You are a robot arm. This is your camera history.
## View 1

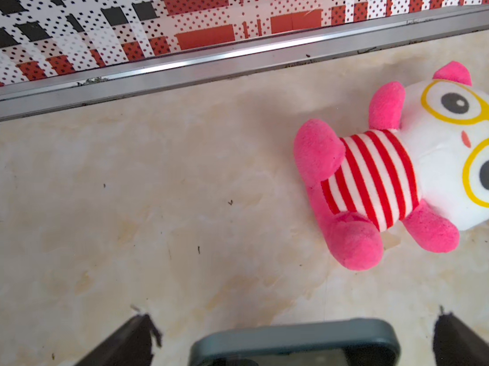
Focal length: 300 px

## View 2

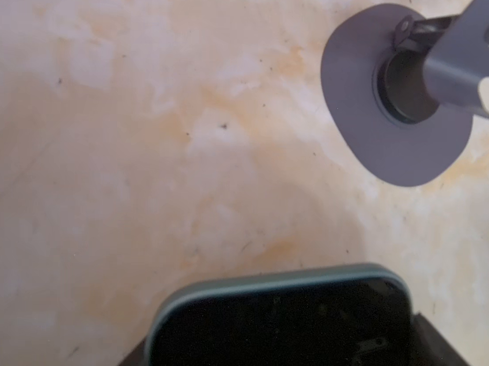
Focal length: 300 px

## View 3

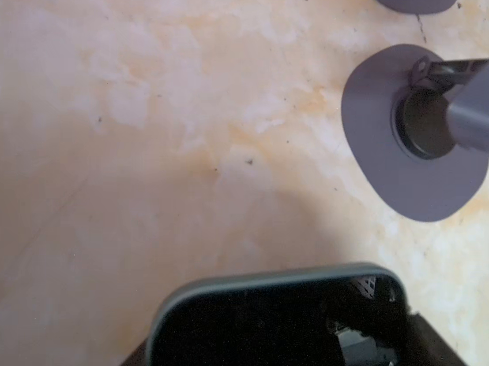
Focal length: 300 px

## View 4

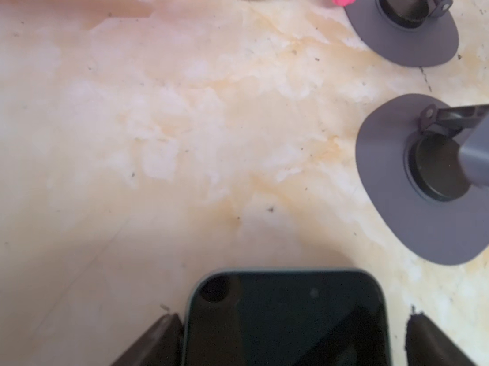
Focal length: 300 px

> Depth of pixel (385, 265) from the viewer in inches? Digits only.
4.8
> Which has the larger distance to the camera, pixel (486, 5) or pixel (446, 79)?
pixel (486, 5)
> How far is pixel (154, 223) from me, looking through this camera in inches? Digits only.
4.6
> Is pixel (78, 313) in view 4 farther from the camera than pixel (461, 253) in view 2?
no
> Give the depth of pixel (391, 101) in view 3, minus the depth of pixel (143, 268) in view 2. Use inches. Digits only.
1.1
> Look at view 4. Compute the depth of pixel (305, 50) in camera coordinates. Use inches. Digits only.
5.9
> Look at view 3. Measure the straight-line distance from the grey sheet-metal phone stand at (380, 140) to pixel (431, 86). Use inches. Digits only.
1.5
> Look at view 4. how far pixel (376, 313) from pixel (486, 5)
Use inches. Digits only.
8.9
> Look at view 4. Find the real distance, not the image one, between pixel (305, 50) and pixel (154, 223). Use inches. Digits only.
4.2
